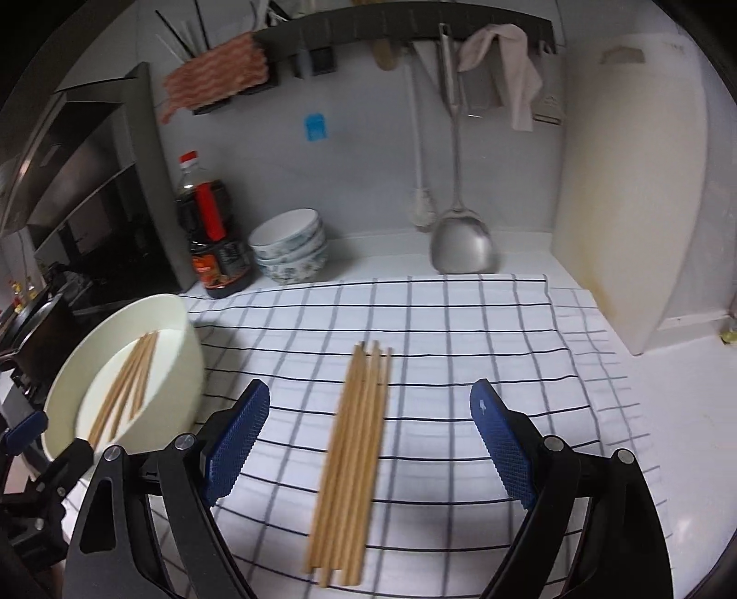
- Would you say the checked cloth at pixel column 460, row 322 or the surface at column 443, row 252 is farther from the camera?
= surface at column 443, row 252
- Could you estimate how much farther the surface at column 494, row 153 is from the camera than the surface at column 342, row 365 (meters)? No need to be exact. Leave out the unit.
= 0.06
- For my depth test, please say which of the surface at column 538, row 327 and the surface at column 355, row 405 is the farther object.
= surface at column 538, row 327
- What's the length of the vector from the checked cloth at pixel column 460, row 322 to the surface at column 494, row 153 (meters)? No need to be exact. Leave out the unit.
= 0.28
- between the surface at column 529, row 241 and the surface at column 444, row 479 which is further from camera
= surface at column 529, row 241
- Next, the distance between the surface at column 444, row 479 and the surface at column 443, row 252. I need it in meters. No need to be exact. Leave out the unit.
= 0.29
